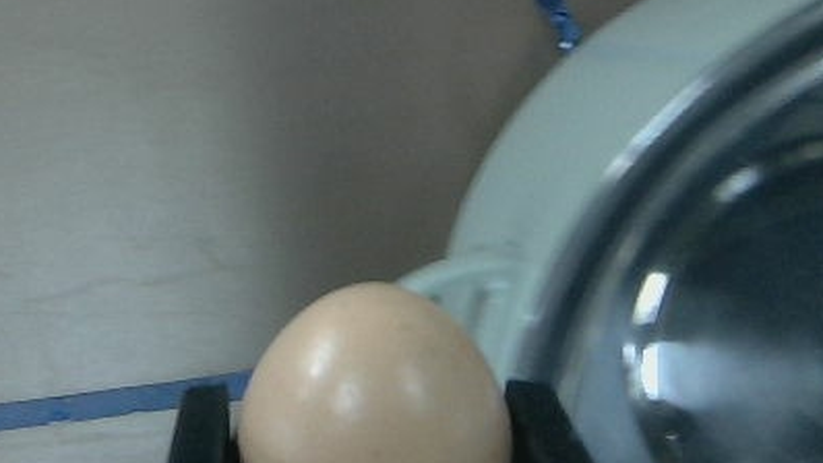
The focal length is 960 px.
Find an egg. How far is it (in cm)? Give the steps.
Pixel: (375, 422)
Endpoints: (238, 439), (509, 439)
Apparent span = 509 − 238 = 271 px
Real span ≈ 4.0 cm
Distance = focal length × real span ÷ apparent span = 960 × 4.0 ÷ 271 = 14.2 cm
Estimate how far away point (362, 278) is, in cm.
33.1
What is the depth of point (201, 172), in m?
0.334
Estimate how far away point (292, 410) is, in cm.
14.0
